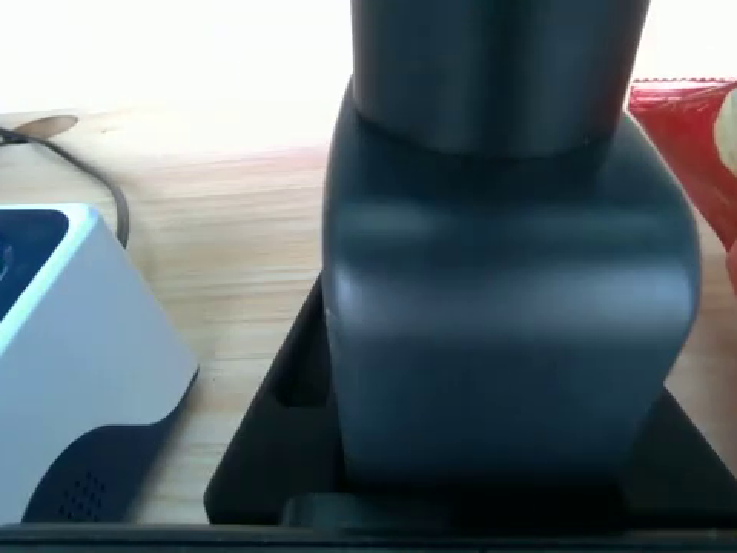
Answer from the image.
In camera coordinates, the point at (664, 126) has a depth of 155mm.
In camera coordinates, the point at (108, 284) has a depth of 129mm.
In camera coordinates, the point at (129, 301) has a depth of 136mm.
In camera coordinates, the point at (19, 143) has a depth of 368mm.
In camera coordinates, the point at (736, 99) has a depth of 132mm.
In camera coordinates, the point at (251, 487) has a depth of 68mm.
